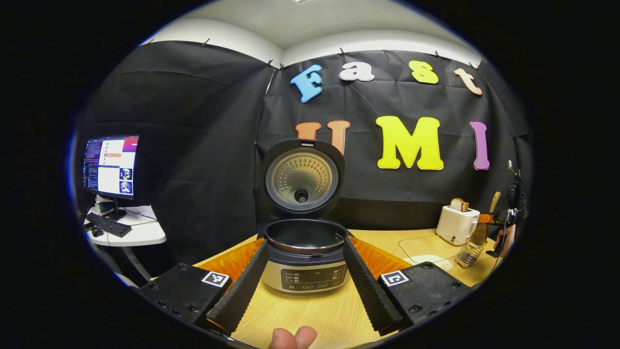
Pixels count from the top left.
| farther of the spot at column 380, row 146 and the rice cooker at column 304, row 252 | the spot at column 380, row 146 |
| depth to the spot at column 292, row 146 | 0.352 m |
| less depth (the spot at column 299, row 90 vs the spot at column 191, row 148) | the spot at column 191, row 148 |
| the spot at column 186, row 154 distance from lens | 0.615 m |
